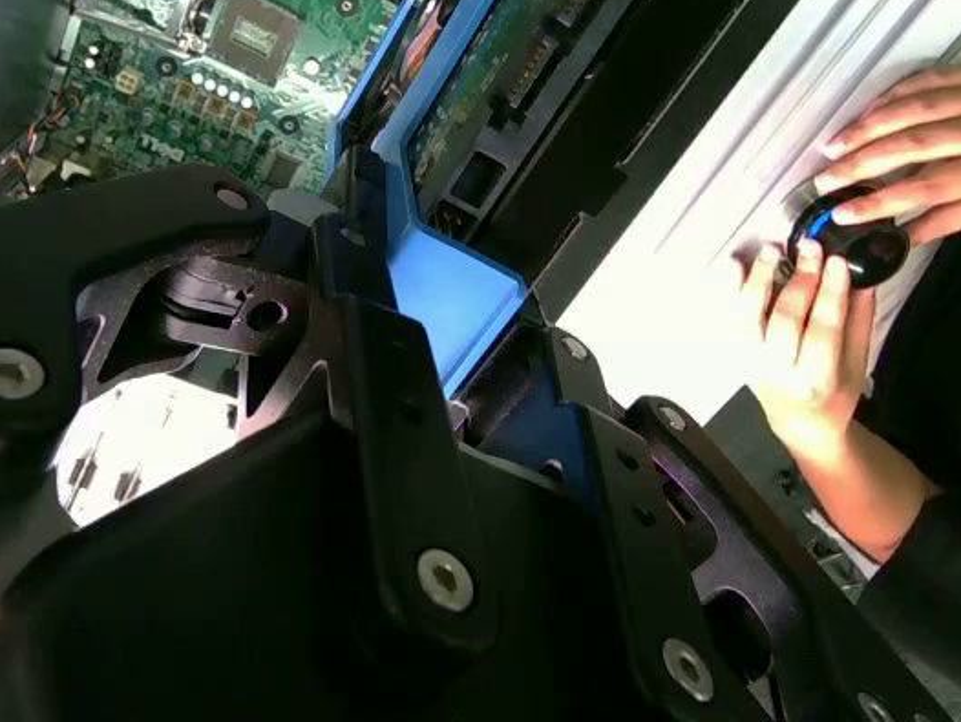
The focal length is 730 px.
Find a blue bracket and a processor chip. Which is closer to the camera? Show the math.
Blue bracket: at (448, 287), depth ≈ 12.9 cm
Processor chip: at (254, 37), depth ≈ 39.4 cm
Comparison: 12.9 < 39.4
Answer: blue bracket
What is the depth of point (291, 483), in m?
0.075
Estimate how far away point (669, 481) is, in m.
0.115
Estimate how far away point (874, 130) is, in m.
0.429
